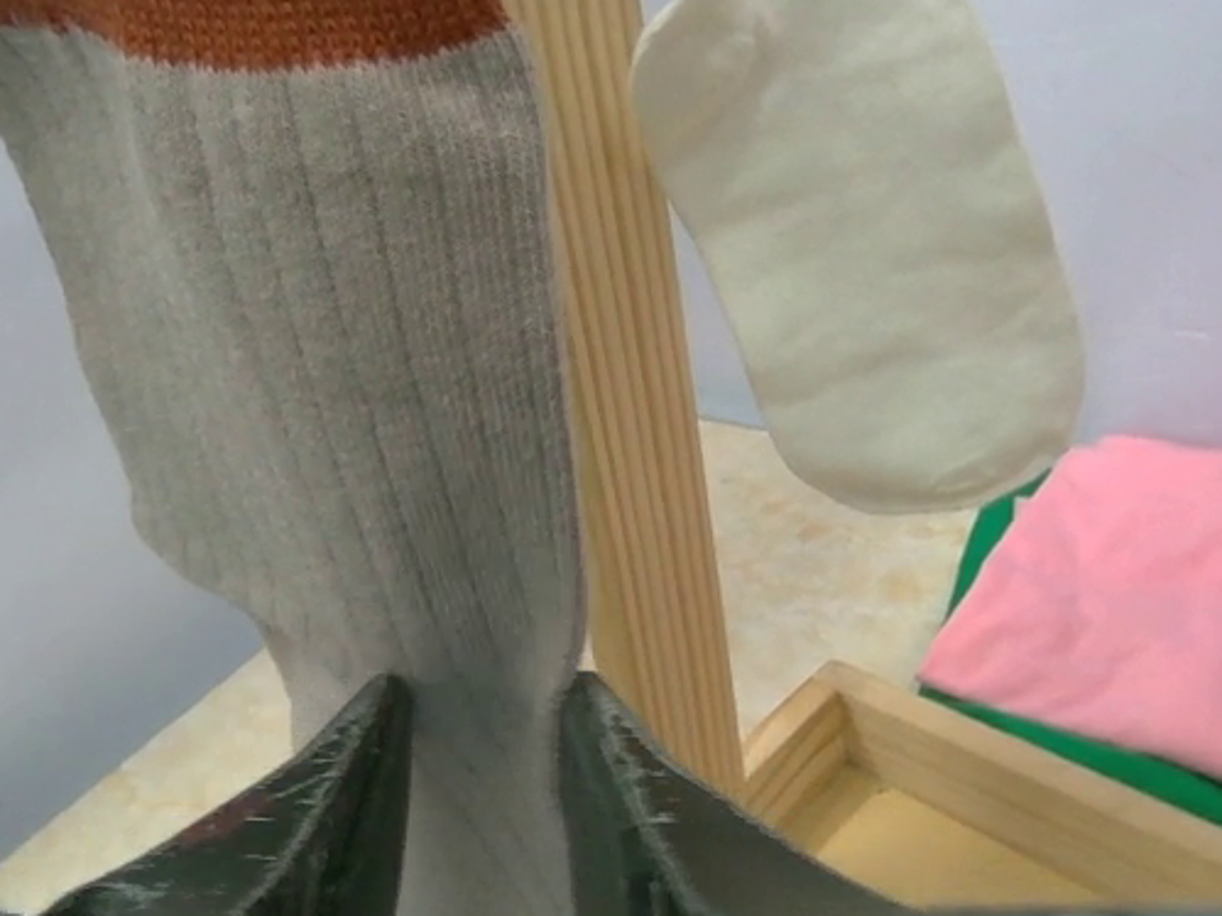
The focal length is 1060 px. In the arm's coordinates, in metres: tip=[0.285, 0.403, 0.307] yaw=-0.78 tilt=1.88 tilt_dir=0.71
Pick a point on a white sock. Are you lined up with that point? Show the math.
White sock: at (814, 77)
Spot straight below the gripper: (486, 694)
Gap right in the image ≈ 0.088 m
Gap up in the image ≈ 0.154 m
Image right, in the arm's axes = (cos(yaw), sin(yaw)) = (cos(-0.78), sin(-0.78)) = (0.711, -0.703)
Image up, in the arm's axes = (-sin(yaw), cos(yaw)) = (0.703, 0.711)
Move = gap right × image right + gap up × image up = 0.088 × (0.711, -0.703) + 0.154 × (0.703, 0.711) = (0.171, 0.048) m
Target = tip + move = (0.285, 0.403) + (0.171, 0.048) = (0.456, 0.451) m
Distance to move = √(0.171² + 0.048²) = 0.178 m
Lined up (within 0.02 m)? 0.178 ≥ 0.02, so no
